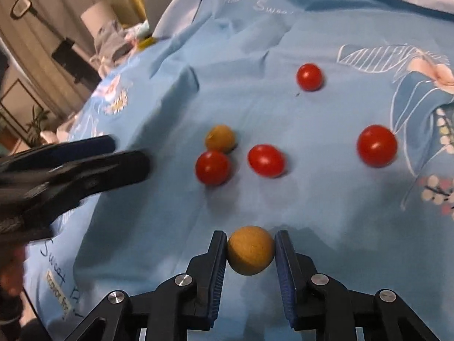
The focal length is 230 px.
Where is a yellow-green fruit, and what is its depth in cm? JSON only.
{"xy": [251, 245], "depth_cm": 10.4}
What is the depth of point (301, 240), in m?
0.142
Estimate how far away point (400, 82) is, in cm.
17.0
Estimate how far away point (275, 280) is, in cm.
13.1
